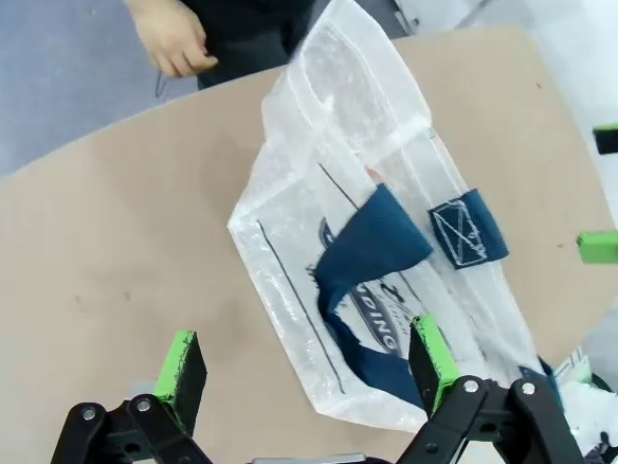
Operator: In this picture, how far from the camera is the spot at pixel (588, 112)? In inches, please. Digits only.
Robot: 34.7
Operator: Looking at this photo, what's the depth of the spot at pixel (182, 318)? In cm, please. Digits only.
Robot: 38.6
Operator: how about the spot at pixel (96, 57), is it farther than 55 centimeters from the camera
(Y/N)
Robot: Y
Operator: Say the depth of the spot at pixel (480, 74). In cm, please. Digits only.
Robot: 55.9
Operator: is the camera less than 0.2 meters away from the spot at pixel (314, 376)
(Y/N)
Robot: N
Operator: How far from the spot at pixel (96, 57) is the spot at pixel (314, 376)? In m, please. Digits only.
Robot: 1.505
